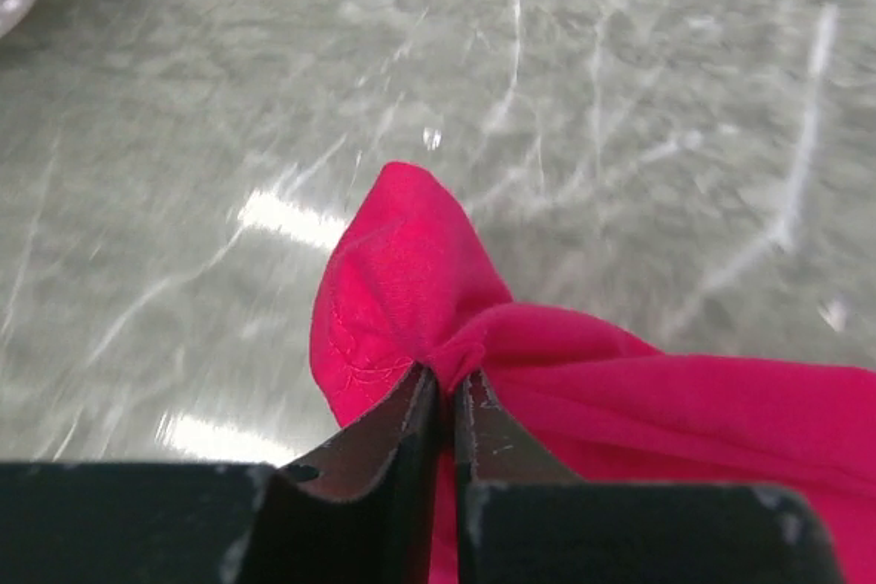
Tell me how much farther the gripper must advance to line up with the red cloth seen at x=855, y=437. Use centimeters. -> 1.6 cm
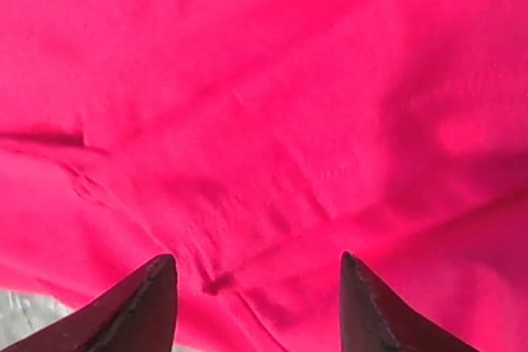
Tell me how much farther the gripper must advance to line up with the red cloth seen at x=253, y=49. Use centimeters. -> 7.2 cm
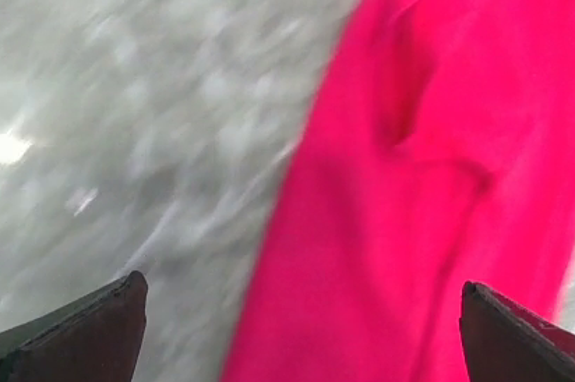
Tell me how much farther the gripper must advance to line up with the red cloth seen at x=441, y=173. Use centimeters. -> 12.3 cm
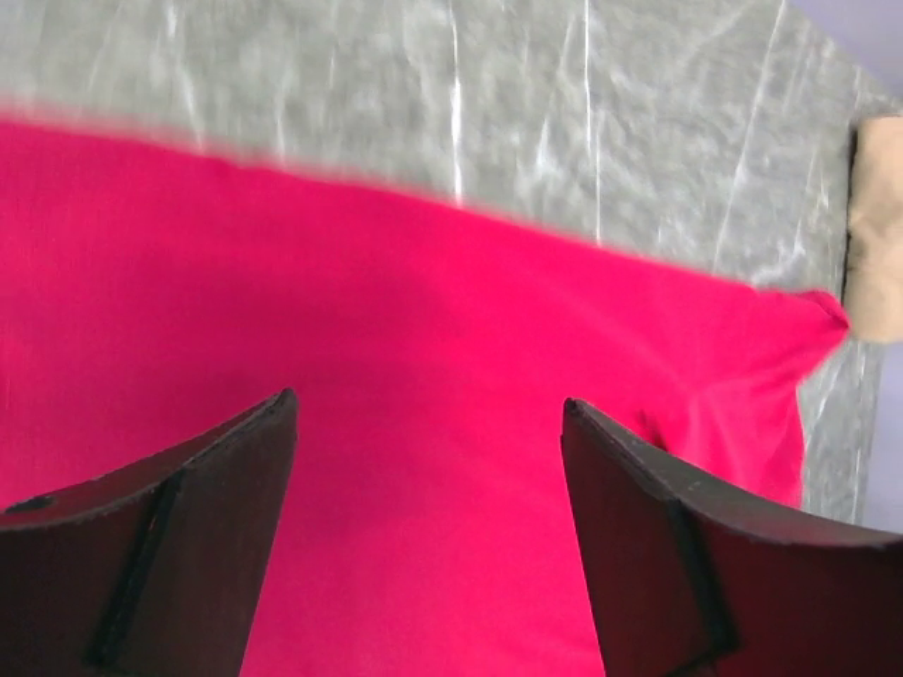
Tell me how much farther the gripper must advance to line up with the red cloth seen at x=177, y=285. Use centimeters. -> 6.7 cm
